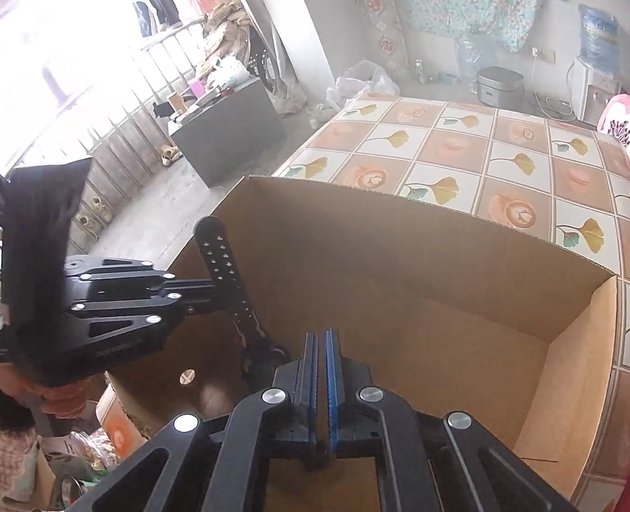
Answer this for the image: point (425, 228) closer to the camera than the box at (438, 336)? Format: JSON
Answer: {"value": true}
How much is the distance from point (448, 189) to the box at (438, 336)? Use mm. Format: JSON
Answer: {"value_mm": 190}
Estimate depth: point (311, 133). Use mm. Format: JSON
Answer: {"value_mm": 1503}
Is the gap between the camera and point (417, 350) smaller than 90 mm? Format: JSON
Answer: {"value": false}
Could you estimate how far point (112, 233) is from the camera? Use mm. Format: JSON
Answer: {"value_mm": 1762}
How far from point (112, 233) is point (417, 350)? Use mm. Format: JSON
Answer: {"value_mm": 2261}
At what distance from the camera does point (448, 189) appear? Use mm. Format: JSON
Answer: {"value_mm": 319}
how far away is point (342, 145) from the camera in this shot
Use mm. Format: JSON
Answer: {"value_mm": 446}
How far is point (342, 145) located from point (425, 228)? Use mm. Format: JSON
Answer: {"value_mm": 308}
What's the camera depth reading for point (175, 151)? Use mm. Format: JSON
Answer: {"value_mm": 2088}
